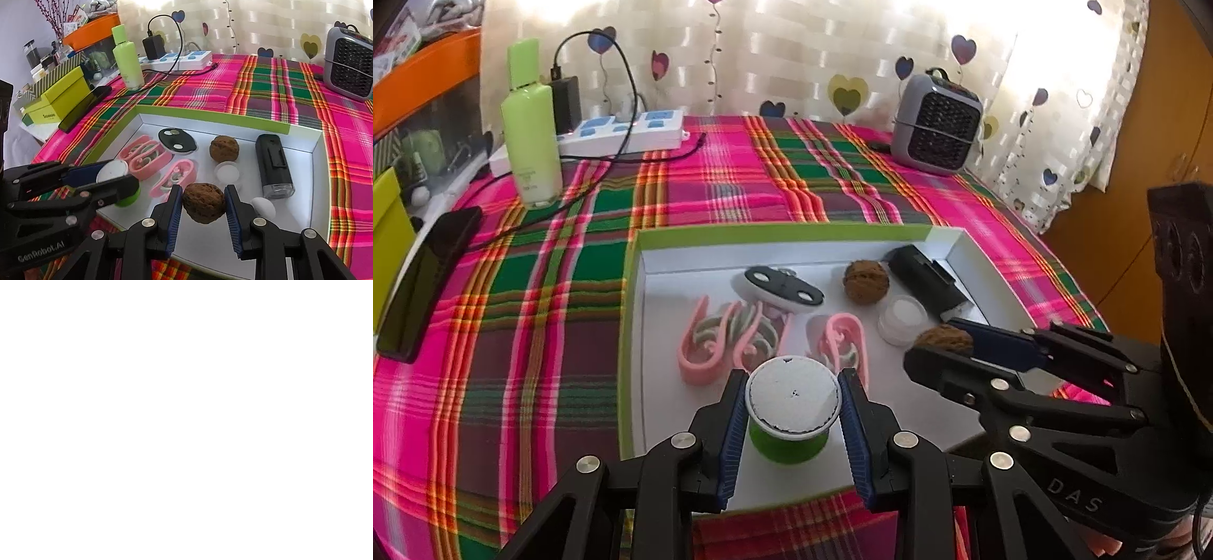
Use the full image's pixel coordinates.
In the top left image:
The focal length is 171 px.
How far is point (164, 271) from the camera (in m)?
0.112
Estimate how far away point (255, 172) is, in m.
0.164
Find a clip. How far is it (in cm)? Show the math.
Location: (192, 174)
Edges: (150, 196), (194, 164)
Span in pixels = √((194 − 150)² + (196 − 164)²) = 54 px
Real span ≈ 5.3 cm
Depth = focal length × real span / span in pixels = 171 × 5.3 / 54 = 16.8 cm
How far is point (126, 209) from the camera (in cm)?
15.6
